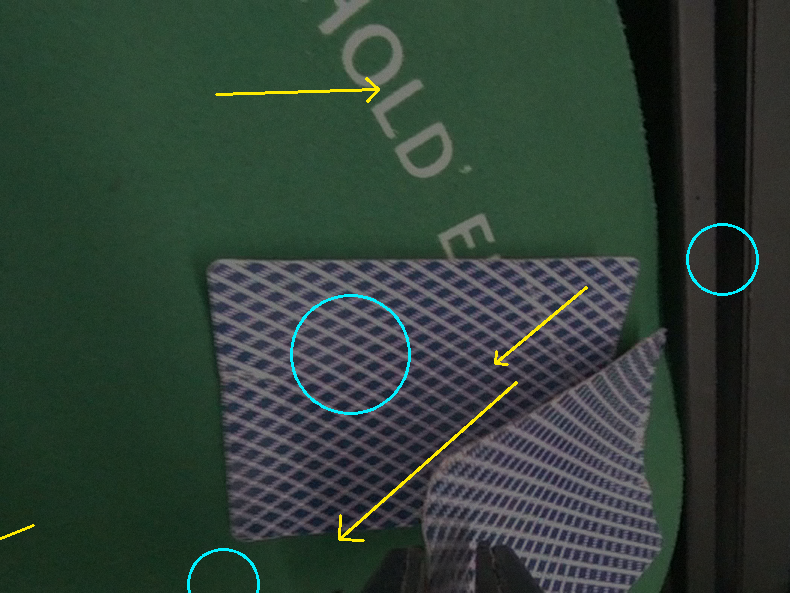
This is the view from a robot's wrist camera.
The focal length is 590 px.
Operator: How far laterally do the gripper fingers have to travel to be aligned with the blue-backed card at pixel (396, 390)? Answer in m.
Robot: left 0.011
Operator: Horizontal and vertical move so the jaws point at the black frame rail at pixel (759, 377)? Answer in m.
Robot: right 0.084; up 0.001
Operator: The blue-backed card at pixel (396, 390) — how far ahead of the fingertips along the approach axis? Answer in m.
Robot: 0.038
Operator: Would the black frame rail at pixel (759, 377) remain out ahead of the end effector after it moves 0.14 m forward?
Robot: Nope.
